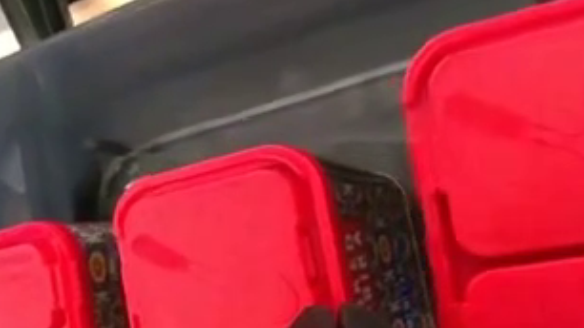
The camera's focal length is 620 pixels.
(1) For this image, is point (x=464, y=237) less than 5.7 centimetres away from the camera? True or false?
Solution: False
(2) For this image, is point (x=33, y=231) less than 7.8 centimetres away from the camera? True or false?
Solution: False
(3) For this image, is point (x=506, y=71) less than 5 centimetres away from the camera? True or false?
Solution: False
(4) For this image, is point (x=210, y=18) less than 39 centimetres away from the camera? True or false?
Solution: True
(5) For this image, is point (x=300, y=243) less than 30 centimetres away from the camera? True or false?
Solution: True
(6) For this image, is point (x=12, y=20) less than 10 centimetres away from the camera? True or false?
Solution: False
